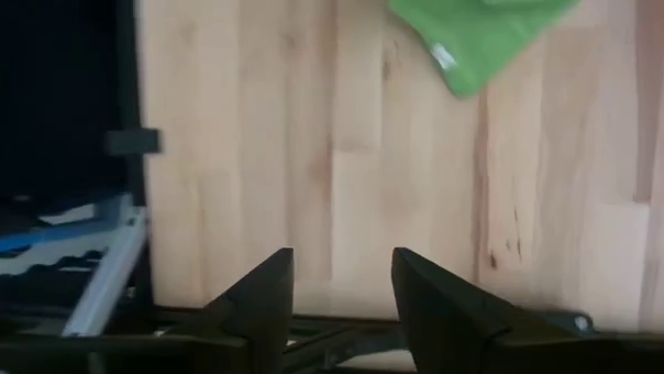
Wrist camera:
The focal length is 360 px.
If the image were cropped to keep only x >= width / 2, would the small white care label @ 443,56 be cut out?
No
For a person standing where the camera is and facing the same way, which hand, right or left, is nearer to the green towel @ 475,32?
Right
Would a leftward sideways sweep of the gripper, in the camera's view, be the direction that could clip the small white care label @ 443,56?
No
The green towel @ 475,32 sits toward which compass direction, east or west, if this photo was taken with the camera level and looking north?
East
